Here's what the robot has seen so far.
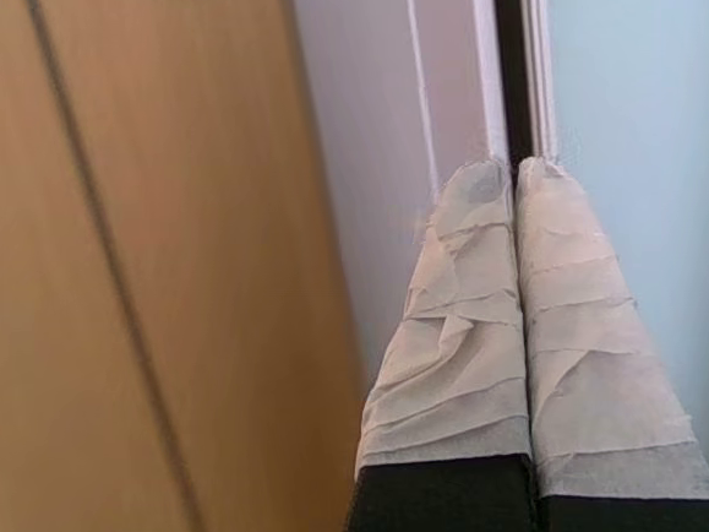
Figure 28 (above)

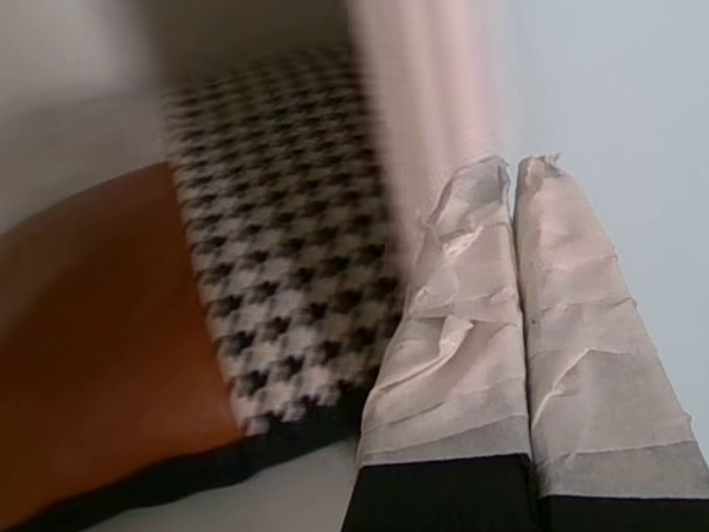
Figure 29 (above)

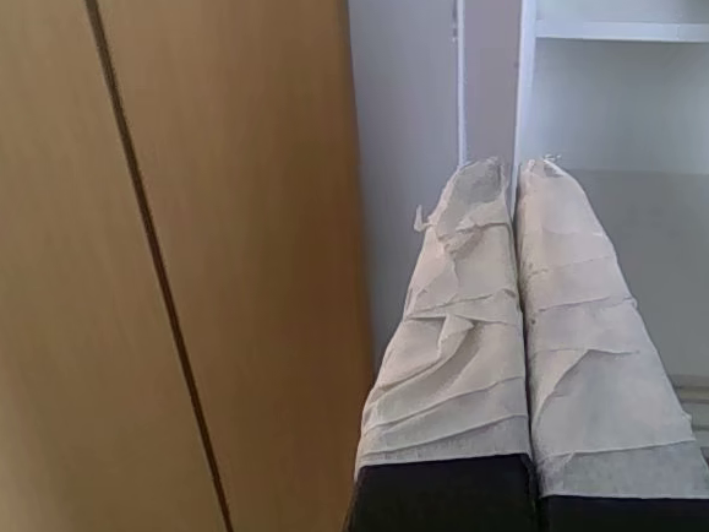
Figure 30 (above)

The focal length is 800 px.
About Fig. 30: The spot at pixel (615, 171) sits 54 inches from the camera.
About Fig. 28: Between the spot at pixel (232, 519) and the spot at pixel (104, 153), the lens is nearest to the spot at pixel (104, 153).
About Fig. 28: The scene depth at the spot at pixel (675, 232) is 28 inches.
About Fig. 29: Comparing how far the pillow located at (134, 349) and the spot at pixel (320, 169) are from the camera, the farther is the spot at pixel (320, 169).
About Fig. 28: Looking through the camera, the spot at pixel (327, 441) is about 27 inches away.
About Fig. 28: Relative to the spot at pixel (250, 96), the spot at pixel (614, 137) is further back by 5 inches.
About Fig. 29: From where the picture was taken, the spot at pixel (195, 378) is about 18 inches away.
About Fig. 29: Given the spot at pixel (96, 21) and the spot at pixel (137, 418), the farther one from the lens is the spot at pixel (96, 21).
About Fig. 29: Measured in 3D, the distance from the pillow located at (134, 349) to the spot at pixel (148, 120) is 12 inches.
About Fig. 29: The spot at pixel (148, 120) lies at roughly 28 inches from the camera.
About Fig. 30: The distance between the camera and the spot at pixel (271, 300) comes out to 26 inches.
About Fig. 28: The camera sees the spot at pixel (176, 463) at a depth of 28 inches.
